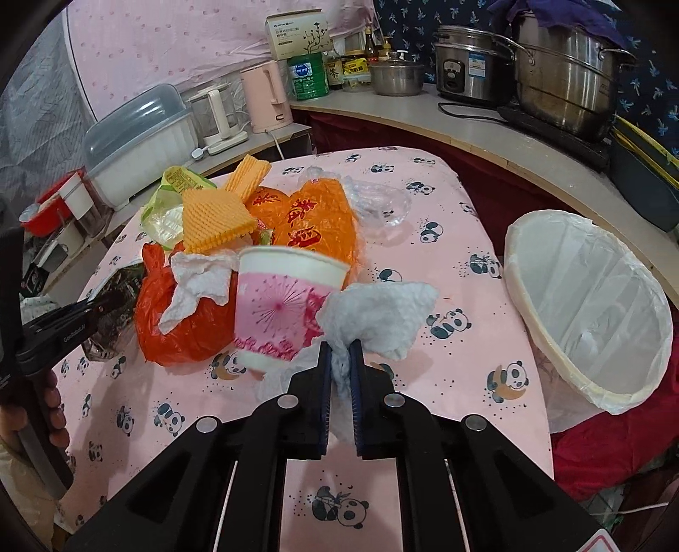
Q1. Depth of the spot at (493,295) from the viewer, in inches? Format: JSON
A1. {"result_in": 7.8}

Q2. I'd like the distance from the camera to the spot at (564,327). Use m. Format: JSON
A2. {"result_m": 0.313}

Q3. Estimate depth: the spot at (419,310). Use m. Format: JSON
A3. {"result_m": 0.132}

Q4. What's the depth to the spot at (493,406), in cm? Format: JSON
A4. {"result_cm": 14.3}

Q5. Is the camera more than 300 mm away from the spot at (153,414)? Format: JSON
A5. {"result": false}

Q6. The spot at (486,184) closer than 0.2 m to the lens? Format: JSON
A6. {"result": false}

